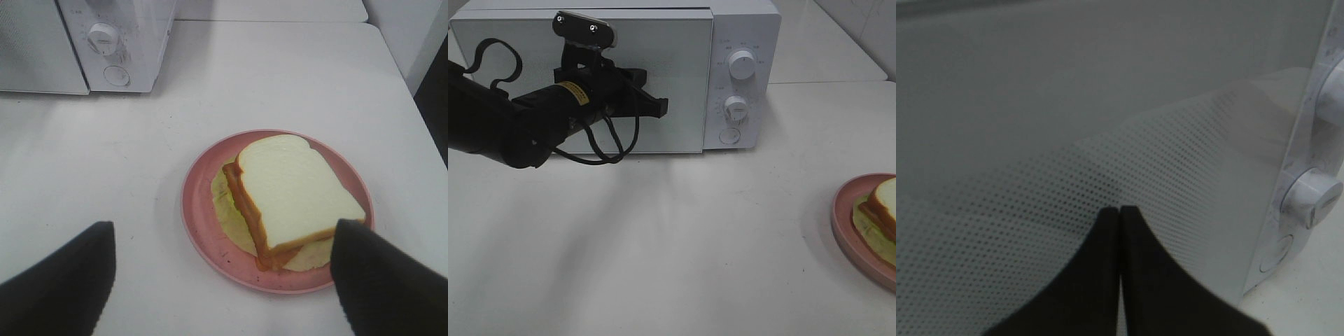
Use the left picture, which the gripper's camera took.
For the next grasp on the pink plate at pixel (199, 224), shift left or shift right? Left.
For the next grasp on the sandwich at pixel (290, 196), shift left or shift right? Right.
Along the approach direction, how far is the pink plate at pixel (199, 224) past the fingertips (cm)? 23.5 centimetres more.
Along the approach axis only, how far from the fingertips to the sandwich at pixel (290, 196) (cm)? Approx. 22.0 centimetres.
